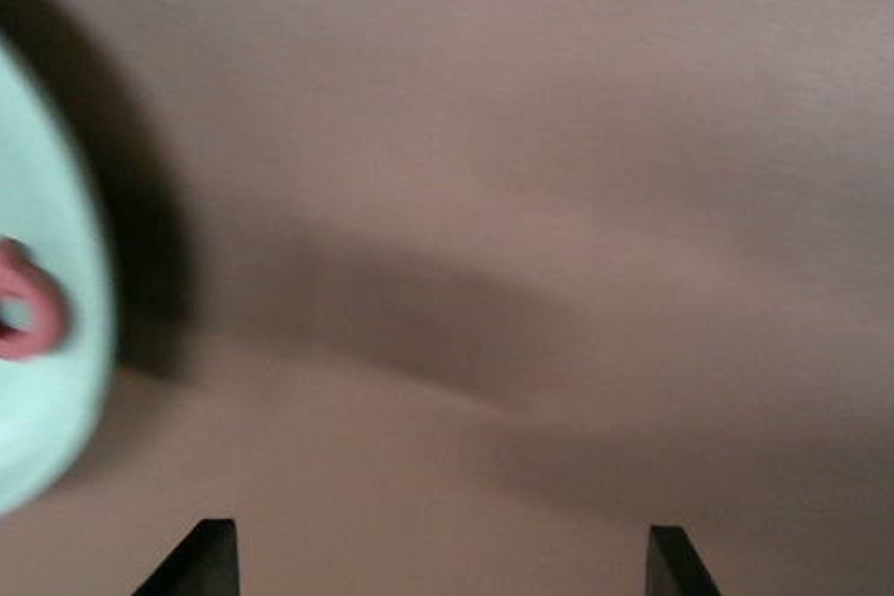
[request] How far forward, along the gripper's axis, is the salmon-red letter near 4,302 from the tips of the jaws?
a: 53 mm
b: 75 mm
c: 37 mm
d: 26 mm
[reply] a
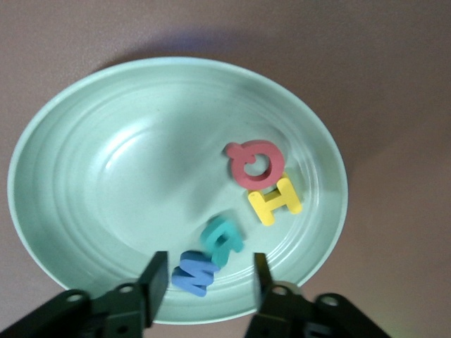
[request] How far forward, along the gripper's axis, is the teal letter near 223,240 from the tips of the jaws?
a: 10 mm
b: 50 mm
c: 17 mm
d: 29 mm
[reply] d
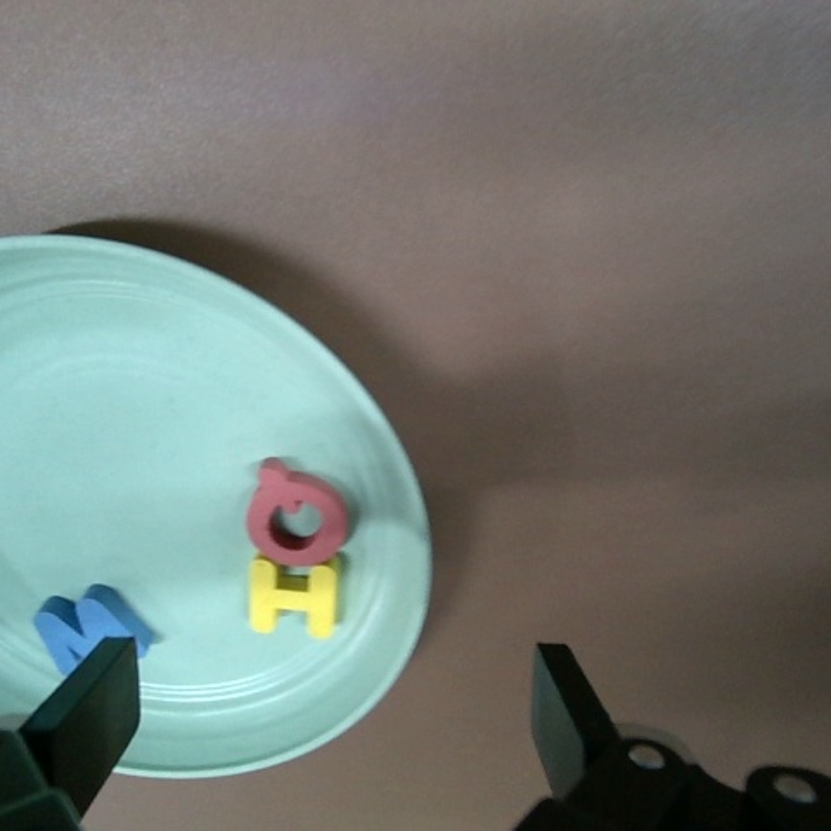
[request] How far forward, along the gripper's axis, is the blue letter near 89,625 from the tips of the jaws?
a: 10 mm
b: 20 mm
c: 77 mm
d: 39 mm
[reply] c
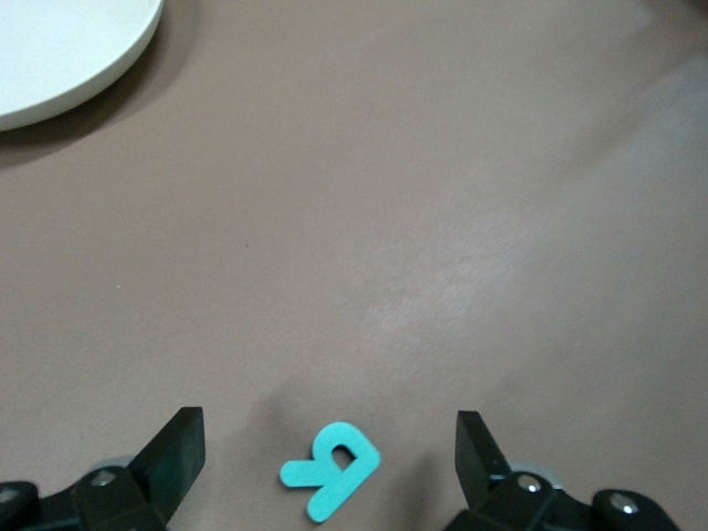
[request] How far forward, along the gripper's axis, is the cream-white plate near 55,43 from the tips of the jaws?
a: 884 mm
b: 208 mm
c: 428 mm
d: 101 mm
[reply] d
